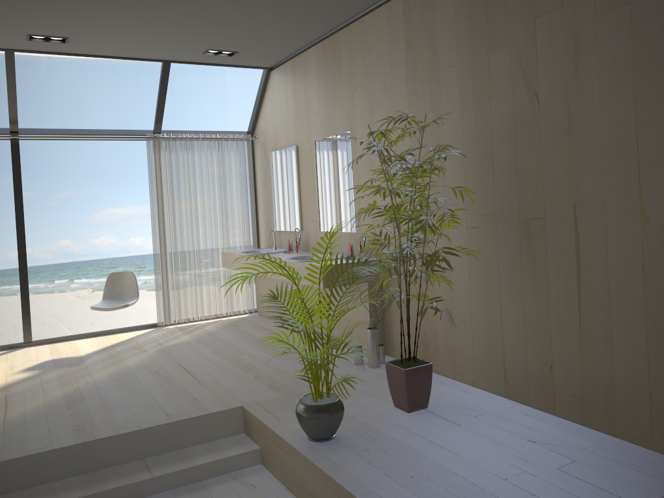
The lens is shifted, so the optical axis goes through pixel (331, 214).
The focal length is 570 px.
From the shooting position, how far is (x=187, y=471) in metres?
3.16

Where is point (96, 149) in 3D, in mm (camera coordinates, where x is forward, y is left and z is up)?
(15496, 6363, 1757)

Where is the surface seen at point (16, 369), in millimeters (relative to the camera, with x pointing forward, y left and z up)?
(4817, 2647, -1298)

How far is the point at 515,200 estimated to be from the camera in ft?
10.9

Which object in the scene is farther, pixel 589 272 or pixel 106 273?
pixel 106 273

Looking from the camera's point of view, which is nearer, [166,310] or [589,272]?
[589,272]

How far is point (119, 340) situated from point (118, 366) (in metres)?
1.05

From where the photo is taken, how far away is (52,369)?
4753 mm

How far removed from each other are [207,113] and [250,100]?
1295mm

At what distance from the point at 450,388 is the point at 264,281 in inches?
122

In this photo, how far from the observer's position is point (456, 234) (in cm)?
378

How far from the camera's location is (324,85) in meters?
5.23

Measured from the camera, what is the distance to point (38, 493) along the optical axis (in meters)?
2.96

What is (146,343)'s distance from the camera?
216 inches

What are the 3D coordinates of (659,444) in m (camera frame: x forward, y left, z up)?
(2.65, -1.51, -1.06)

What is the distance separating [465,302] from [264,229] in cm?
341

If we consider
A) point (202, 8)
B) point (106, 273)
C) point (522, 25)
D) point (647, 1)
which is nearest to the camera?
point (647, 1)

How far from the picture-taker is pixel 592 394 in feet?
9.66

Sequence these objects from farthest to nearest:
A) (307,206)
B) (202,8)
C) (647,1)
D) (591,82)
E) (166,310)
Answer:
1. (166,310)
2. (307,206)
3. (202,8)
4. (591,82)
5. (647,1)

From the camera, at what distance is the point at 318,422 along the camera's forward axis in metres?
2.91

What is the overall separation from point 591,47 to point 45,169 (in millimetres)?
14975

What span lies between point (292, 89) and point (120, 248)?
11.5 m

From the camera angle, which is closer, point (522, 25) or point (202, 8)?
point (522, 25)
